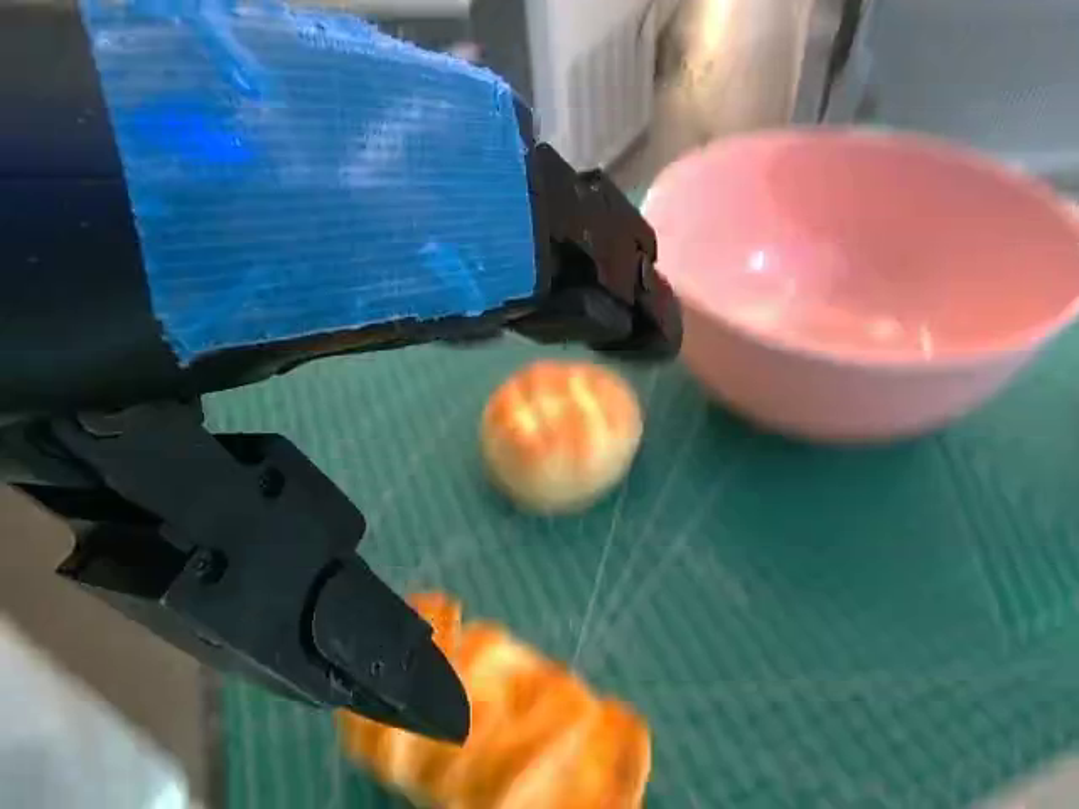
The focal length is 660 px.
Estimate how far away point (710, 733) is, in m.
0.242
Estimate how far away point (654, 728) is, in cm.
24.4
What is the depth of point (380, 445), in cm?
35.8
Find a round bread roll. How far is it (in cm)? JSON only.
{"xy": [560, 437], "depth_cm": 29.6}
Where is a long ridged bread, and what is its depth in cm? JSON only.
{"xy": [506, 725], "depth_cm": 20.4}
